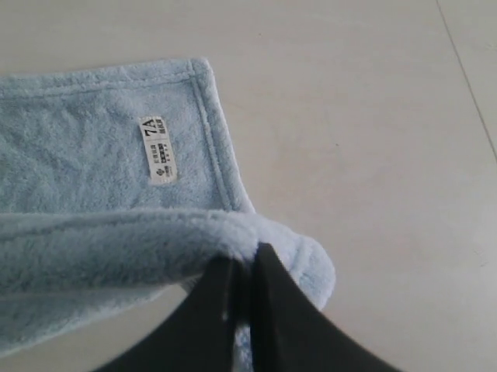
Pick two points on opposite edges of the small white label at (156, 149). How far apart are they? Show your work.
Real size ≈ 2.0 cm
Endpoints: (146, 152), (171, 147)
Apparent size = sqrt((171 - 146)^2 + (152 - 147)^2) = 25 px
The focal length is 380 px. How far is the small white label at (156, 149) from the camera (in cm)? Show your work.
Depth = focal length * real size / apparent size = 380 * 2.0 / 25 = 30.4 cm
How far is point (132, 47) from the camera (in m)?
0.341
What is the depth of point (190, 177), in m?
0.303
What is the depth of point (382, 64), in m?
0.429
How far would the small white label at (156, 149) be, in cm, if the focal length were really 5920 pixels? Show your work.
Depth = focal length * real size / apparent size = 5920 * 2.0 / 25 = 473.6 cm
